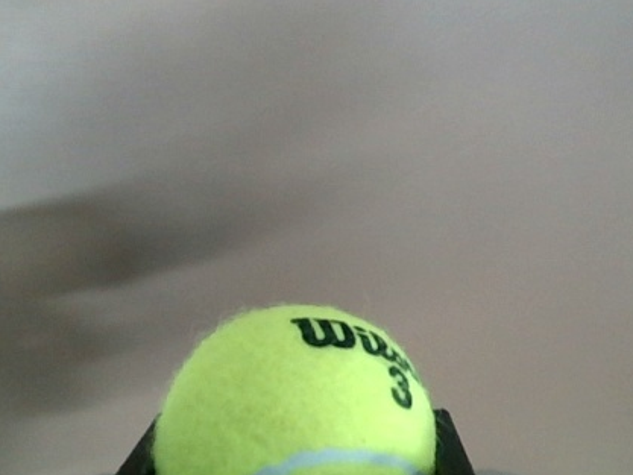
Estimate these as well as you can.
I'd like the distance from the camera to the ball near <295, 445>. Tell me briefly.
11.7 centimetres.
Quick one: depth of the point at <395, 363>? Tell me briefly.
Approximately 13.7 centimetres.
Camera-to-point at <8, 401> range? Answer in a sentence.
I'd estimate 54.7 centimetres.
